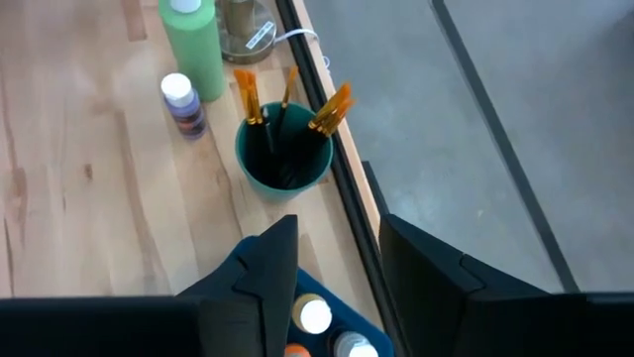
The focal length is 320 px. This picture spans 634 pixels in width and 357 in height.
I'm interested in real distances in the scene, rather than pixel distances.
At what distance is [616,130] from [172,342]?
2.306 m

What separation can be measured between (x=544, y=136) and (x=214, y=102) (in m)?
1.721

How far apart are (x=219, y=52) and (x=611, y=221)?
6.346 feet

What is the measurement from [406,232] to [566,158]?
1913 millimetres

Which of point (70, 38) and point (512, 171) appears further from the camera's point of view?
point (512, 171)

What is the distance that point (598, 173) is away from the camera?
1582mm

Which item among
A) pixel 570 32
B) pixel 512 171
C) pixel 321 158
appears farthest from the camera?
pixel 570 32

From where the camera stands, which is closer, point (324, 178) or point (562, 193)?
point (324, 178)

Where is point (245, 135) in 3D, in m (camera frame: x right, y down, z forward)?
(-0.064, -0.038, 0.294)

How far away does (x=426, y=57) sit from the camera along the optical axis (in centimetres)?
157.9

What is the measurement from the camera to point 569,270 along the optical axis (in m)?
1.404

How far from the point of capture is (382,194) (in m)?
1.344

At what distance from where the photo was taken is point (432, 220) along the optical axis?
4.437 feet

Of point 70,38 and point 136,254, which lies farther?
point 70,38

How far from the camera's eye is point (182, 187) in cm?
38.0

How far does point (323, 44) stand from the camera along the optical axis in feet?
4.889

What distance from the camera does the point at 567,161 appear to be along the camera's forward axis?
156.7 cm

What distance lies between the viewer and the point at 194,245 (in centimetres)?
36.5

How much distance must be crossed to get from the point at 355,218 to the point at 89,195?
0.304 m

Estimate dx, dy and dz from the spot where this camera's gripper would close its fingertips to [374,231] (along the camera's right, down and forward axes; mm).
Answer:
(61, 46, 283)

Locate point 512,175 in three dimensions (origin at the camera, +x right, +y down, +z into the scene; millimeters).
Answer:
(913, -13, 1487)

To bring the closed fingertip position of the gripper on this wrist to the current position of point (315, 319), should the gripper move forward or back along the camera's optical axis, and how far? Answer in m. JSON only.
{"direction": "forward", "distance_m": 0.164}

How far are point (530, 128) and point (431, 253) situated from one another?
184.3 cm

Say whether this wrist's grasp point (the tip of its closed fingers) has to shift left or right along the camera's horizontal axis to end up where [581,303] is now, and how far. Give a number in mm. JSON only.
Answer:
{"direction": "right", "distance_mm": 21}

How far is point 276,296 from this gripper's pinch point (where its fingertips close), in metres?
0.043

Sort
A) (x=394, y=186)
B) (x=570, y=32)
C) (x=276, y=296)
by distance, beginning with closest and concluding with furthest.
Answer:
(x=276, y=296)
(x=394, y=186)
(x=570, y=32)

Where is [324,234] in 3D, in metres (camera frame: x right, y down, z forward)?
(0.011, 0.069, 0.396)
